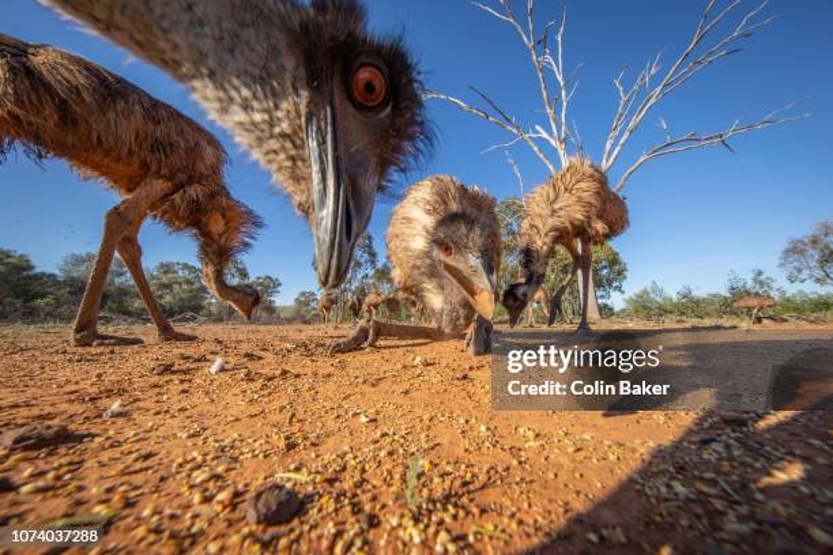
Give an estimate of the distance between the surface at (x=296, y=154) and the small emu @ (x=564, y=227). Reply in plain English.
A straight line from the surface at (x=296, y=154) to the small emu @ (x=564, y=227) would be 1.377 meters long.

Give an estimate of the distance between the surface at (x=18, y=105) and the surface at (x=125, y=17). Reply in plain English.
A straight line from the surface at (x=18, y=105) to the surface at (x=125, y=17) would be 0.845 meters long.

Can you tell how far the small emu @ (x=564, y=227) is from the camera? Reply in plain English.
The depth of the small emu @ (x=564, y=227) is 1.709 meters.

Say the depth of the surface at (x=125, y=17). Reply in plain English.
The picture puts the surface at (x=125, y=17) at a depth of 0.688 meters.

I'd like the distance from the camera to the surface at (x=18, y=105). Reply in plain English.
From the lens, the surface at (x=18, y=105) is about 1.157 meters away.

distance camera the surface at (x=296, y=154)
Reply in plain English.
The camera sees the surface at (x=296, y=154) at a depth of 0.660 meters.

